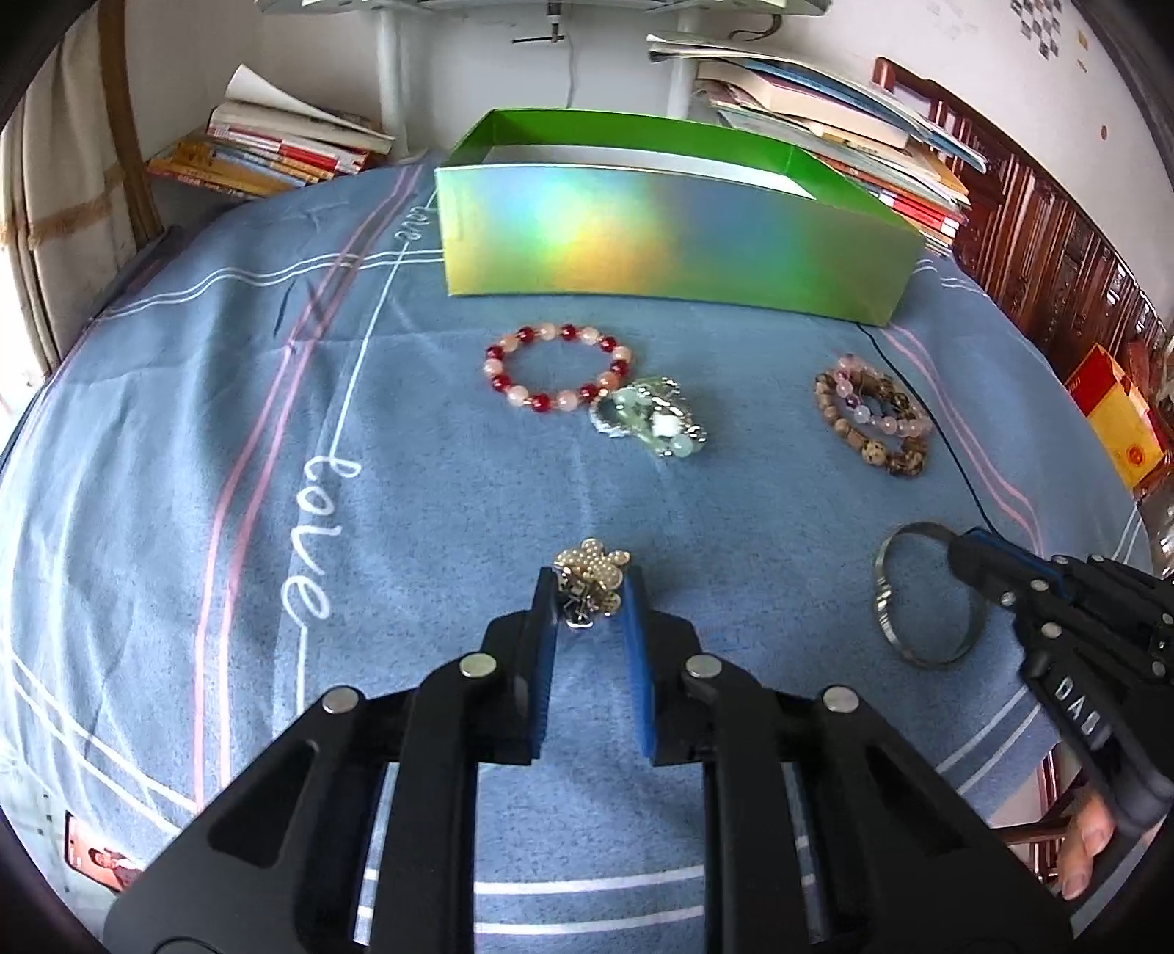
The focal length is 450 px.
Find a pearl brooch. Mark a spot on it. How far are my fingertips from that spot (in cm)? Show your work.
Where the fingertips would meet: at (585, 583), depth ~ 13.1 cm
Pearl brooch: at (591, 584), depth ~ 12.0 cm
Ahead = object depth - fingertip depth = 12.0 - 13.1 = -1.1 cm
Right of the fingertips ~ 0.2 cm
Down from the fingertips ~ -0.2 cm
Distance = sqrt(ahead**2 + right**2 + down**2) = sqrt((-1.1)**2 + 0.2**2 + (-0.2)**2) = 1.1 cm
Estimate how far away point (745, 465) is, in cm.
16.6
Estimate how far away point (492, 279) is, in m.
0.214
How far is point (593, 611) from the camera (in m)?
0.124
